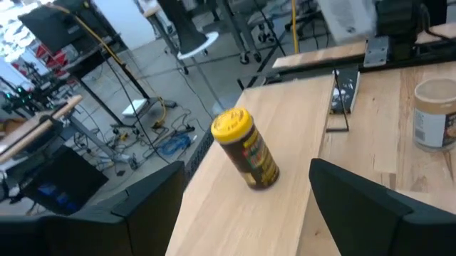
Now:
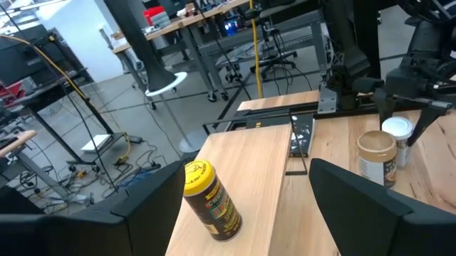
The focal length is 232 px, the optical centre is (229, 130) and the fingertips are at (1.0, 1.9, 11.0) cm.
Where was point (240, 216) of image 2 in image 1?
[277, 167]
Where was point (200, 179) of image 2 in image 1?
[238, 126]
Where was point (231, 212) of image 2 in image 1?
[268, 163]
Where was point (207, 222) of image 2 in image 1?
[244, 170]
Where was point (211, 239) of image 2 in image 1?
[247, 188]
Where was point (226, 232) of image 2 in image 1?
[264, 182]
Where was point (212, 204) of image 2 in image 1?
[250, 152]
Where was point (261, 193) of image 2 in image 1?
[299, 147]
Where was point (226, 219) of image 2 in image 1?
[264, 169]
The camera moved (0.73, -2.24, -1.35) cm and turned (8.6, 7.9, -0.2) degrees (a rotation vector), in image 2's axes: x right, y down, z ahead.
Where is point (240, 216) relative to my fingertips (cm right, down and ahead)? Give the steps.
Same point in image 1: (277, 167)
Lens distortion: small, but the shift is too small to rely on once the turn is undone
Depth by eye ~ 31.9 cm
Right of the camera = (x - centre x) * depth / focal length = (240 - 229) * 31.9 / 232 = 1.5 cm
Down from the camera = (y - centre y) * depth / focal length = (216 - 130) * 31.9 / 232 = 11.8 cm
From the fingertips = (right, down, depth) - fingertips = (1.5, 11.8, 31.9) - (1.0, 1.9, 11.0) = (0.5, 9.9, 20.9) cm
If I closed now, would that point be between the fingertips? no
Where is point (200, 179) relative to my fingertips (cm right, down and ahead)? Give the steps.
Same point in image 1: (238, 126)
Lens distortion: small
Without the rotation = (238, 126) rotated by (-8.6, -7.9, 0.2) degrees = (206, 161)
Parallax in y = 161 - 179 = -18 px
Pixels from centre = 161 - 130 = 31 px
Depth = (focal length * move down - pixels from centre * move ahead) / parallax = (232 * (-2.24) - 31 * (-1.35)) / (-18) = (-519.68 - (-41.85)) / (-18) = -477.83 / (-18) = 26.5 cm
Right of the camera = (x - centre x) * depth / focal length = (200 - 229) * 26.5 / 232 = -3.3 cm
Down from the camera = (y - centre y) * depth / focal length = (179 - 130) * 26.5 / 232 = 5.6 cm
From the fingertips = (right, down, depth) - fingertips = (-3.3, 5.6, 26.5) - (1.0, 1.9, 11.0) = (-4.3, 3.7, 15.5) cm
If I closed now, would that point be between the fingertips? no
